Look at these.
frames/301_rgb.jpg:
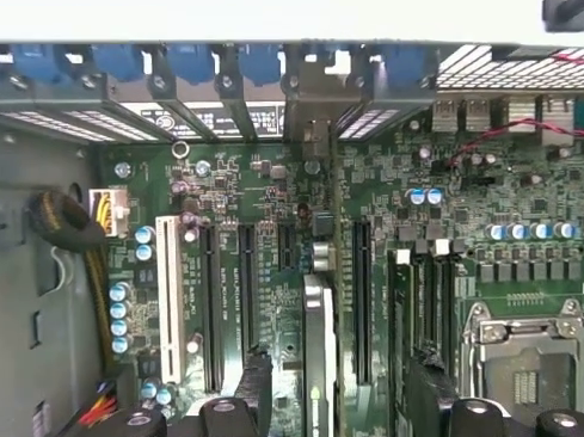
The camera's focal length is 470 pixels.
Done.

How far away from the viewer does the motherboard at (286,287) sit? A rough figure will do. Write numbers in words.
twenty-six centimetres
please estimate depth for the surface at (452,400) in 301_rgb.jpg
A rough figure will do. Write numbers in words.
eleven centimetres
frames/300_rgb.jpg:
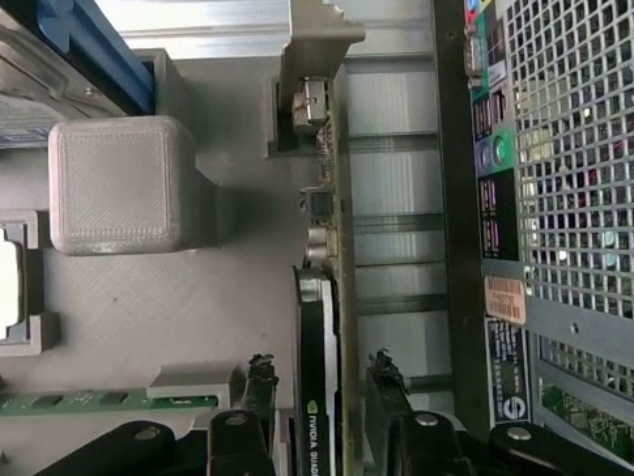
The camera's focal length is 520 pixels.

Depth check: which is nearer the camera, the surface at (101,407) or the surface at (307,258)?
the surface at (307,258)
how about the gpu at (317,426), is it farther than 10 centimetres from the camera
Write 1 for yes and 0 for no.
1
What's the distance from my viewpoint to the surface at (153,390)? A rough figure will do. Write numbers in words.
twenty-two centimetres
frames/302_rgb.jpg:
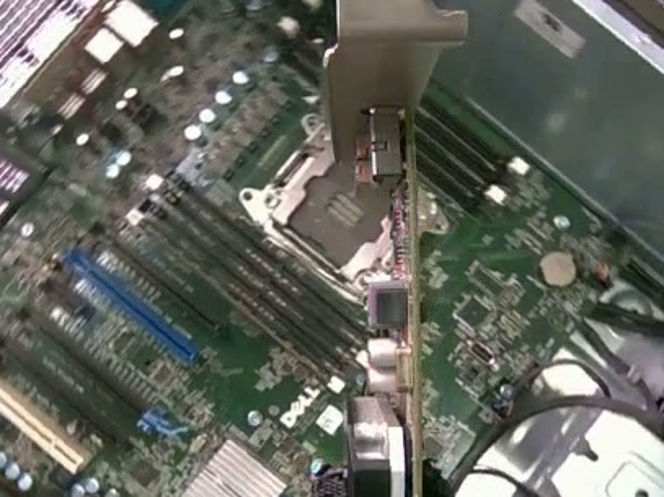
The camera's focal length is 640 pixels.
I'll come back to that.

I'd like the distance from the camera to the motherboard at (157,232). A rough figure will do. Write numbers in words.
thirty-six centimetres
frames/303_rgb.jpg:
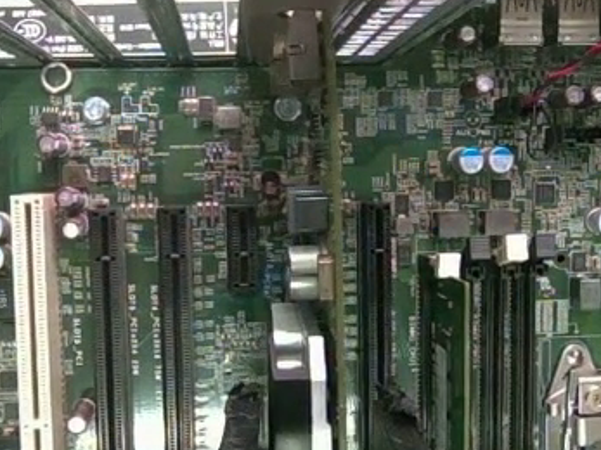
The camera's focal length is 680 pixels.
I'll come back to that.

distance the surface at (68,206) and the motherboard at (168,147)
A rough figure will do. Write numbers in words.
three centimetres
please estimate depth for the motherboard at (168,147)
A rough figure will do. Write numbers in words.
twenty-one centimetres
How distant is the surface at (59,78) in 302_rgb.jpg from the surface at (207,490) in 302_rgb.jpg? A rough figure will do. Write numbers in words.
twenty-four centimetres
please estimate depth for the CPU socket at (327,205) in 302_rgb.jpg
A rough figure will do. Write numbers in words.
thirty-six centimetres
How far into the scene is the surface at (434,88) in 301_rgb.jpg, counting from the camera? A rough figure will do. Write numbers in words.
fifteen centimetres
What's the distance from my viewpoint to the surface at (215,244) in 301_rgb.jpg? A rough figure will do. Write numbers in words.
twenty-five centimetres
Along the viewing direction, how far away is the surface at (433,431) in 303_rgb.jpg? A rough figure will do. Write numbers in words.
twenty-two centimetres
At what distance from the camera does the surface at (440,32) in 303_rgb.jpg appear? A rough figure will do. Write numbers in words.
twenty-one centimetres
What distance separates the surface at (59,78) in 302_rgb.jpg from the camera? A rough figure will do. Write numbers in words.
thirty-six centimetres
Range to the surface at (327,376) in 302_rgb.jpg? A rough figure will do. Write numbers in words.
thirty-four centimetres
